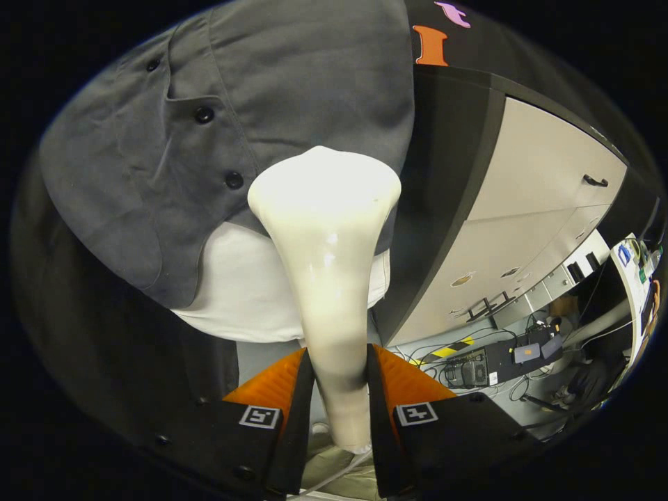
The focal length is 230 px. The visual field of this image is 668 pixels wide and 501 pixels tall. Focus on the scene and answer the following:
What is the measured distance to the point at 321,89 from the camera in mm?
134

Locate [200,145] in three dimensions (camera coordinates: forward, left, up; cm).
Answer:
(14.3, 10.8, 9.8)

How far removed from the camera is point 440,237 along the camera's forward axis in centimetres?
23.2

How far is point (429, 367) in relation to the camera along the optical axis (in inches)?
40.33

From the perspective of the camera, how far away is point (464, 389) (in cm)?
76.7

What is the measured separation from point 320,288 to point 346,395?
3.18 inches

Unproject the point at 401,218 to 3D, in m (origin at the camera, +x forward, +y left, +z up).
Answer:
(0.311, -0.096, 0.053)

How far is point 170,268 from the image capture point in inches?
8.70

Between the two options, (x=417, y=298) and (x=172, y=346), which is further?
(x=172, y=346)

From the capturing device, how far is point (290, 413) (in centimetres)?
6.8

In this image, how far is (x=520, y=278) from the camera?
1.443 ft

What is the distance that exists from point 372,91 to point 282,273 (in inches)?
9.34

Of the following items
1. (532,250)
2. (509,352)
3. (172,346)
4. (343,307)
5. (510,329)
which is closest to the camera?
(343,307)

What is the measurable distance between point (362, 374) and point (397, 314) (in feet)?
1.431

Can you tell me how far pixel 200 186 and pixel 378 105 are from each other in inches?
6.64

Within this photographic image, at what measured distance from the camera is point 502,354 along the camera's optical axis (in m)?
0.637

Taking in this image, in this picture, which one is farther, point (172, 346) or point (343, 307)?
point (172, 346)

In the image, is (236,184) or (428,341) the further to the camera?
(428,341)

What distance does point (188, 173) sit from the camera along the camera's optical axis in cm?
15.7

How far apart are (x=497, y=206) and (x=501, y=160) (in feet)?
0.219

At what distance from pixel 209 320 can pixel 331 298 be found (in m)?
0.288

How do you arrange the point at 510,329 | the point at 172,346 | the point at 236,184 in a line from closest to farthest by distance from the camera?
the point at 236,184 < the point at 172,346 < the point at 510,329

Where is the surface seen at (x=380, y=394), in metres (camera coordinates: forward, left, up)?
(0.081, -0.021, -0.074)
